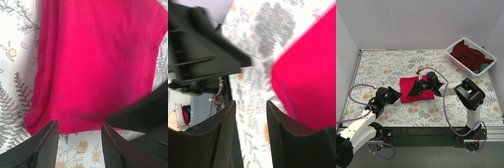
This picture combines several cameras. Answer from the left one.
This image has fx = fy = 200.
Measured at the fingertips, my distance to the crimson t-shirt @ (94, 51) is 4 inches.
